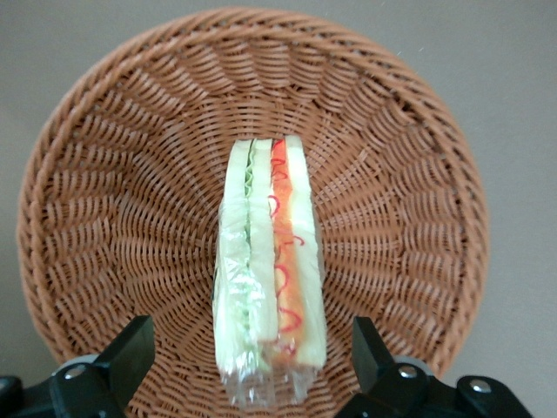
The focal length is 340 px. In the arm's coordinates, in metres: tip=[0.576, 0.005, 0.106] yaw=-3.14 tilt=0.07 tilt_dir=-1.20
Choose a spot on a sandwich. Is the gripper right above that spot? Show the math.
Sandwich: at (269, 279)
Where the gripper would land: (255, 321)
Offset right in the picture: about 0.008 m
Offset up in the picture: about 0.023 m
Picture right, in the arm's axes = (cos(yaw), sin(yaw)) = (cos(-3.14), sin(-3.14)) = (-1.000, -0.002)
Picture up, in the arm's axes = (-sin(yaw), cos(yaw)) = (0.002, -1.000)
Move = offset right * picture right + offset up * picture up = 0.008 * (-1.000, -0.002) + 0.023 * (0.002, -1.000) = (-0.008, -0.023) m
Target = tip + move = (0.576, 0.005) + (-0.008, -0.023) = (0.568, -0.018) m
Length of the move = sqrt((-0.008)^2 + (-0.023)^2) = 0.024 m
Lined up (within 0.02 m)? 0.024 >= 0.02, so no
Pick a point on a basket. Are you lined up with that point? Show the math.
Basket: at (104, 218)
Where the gripper would land: (255, 321)
Offset right in the picture: about -0.120 m
Offset up in the picture: about 0.041 m
Picture right, in the arm's axes = (cos(yaw), sin(yaw)) = (cos(-3.14), sin(-3.14)) = (-1.000, -0.002)
Picture up, in the arm's axes = (-sin(yaw), cos(yaw)) = (0.002, -1.000)
Move = offset right * picture right + offset up * picture up = -0.120 * (-1.000, -0.002) + 0.041 * (0.002, -1.000) = (0.120, -0.041) m
Target = tip + move = (0.576, 0.005) + (0.120, -0.041) = (0.696, -0.036) m
Length of the move = sqrt(0.120^2 + (-0.041)^2) = 0.127 m
Lined up (within 0.02 m)? 0.127 >= 0.02, so no
